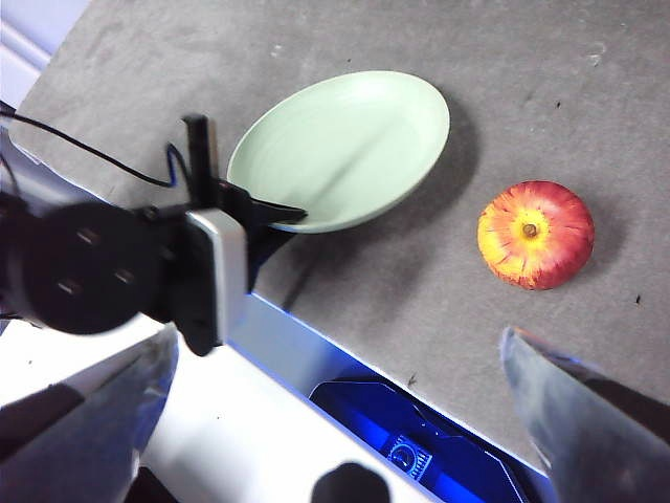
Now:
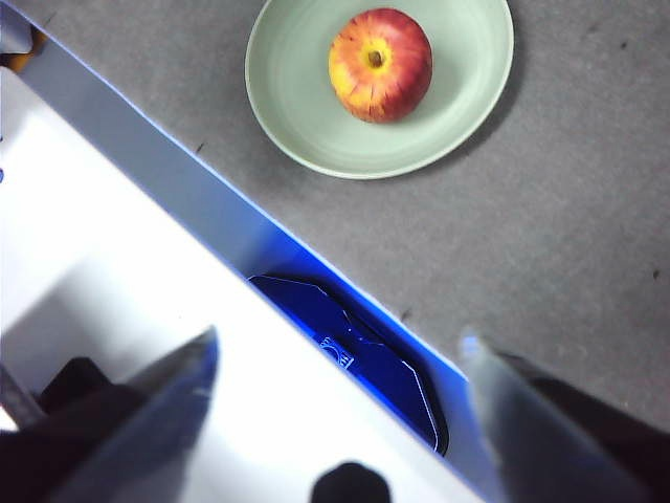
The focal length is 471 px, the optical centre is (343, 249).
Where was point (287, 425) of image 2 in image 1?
out of view
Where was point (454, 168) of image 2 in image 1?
[432, 239]
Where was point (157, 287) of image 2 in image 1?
[199, 393]
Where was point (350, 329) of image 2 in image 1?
[424, 424]
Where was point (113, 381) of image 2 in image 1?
[168, 487]
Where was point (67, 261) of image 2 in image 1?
hidden
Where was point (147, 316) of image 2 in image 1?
[192, 421]
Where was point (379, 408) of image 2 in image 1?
[400, 476]
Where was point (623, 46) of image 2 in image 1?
[557, 106]
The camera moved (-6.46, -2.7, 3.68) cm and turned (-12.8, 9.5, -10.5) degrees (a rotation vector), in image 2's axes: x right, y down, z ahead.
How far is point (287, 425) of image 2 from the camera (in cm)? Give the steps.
Match in image 1: out of view, so can't triangulate
Depth ≈ 33.3 cm
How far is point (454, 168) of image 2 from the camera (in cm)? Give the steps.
Match in image 1: (432, 239)
Lens distortion: small
Without the rotation = (432, 239) rotated by (12.8, -9.5, 10.5) degrees = (364, 143)
Shift in x = 364 - 454 = -90 px
Pixels from centre = 364 - 343 = 21 px
Depth = (focal length · move right - pixels from centre · move ahead) / shift = (471 · (-6.46) - 21 · 3.68) / (-90) = (-3042.66 - 77.28) / (-90) = -3119.94 / (-90) = 34.7 cm
